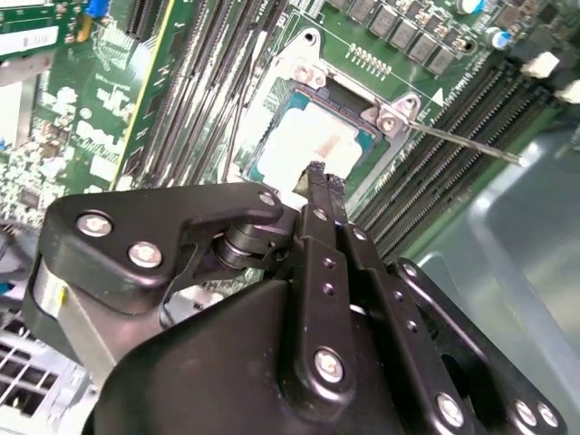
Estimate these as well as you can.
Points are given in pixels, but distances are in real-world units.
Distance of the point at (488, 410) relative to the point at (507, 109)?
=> 13.9 centimetres
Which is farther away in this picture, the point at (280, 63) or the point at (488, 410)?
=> the point at (280, 63)
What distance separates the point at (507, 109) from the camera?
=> 16.7 centimetres
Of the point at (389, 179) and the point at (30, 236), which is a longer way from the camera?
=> the point at (30, 236)
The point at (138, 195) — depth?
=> 8.4 centimetres
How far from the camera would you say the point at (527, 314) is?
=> 14.1 centimetres
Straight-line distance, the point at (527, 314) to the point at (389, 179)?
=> 8.8 centimetres
